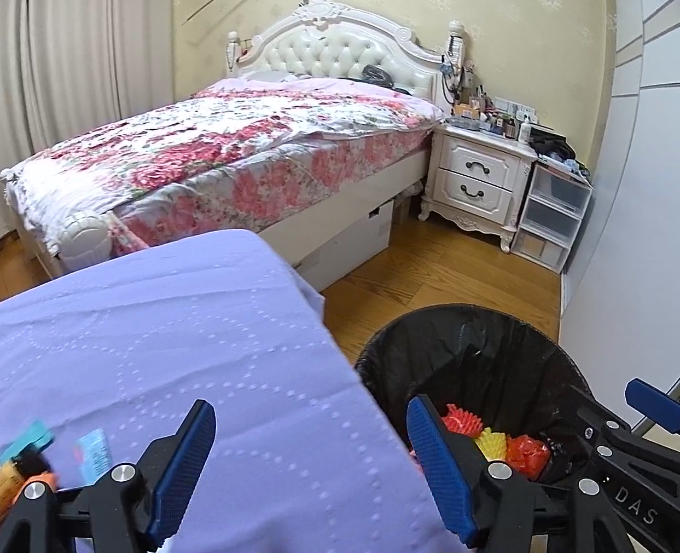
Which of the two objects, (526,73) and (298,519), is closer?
(298,519)

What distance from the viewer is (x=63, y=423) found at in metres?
0.147

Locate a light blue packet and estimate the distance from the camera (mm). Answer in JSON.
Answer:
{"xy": [92, 455], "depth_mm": 135}

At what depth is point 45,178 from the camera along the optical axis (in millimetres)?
603

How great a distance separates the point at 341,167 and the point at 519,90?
1403 mm

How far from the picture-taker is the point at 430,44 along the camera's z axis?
163.2cm

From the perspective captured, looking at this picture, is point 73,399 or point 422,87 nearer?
point 73,399

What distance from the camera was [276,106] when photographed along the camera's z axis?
1.325m

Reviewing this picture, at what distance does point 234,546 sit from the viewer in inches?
4.37

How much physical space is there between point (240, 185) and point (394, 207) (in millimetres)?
1009

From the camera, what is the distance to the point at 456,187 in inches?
63.78

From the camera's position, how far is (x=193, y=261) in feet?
0.993

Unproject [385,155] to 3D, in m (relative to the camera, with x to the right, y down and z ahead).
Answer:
(0.179, -0.468, 1.229)

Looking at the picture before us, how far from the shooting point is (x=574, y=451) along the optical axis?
0.244m

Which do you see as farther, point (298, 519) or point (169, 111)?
point (169, 111)

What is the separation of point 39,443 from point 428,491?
240 mm

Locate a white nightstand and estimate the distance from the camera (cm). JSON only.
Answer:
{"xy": [476, 176], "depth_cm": 153.7}

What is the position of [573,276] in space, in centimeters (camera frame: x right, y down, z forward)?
(111.9, -3.8, 132.5)

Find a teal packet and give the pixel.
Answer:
[32,438]

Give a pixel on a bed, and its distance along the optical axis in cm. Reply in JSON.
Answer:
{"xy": [224, 154], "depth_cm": 65.7}

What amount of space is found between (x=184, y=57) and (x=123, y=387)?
339.9 cm
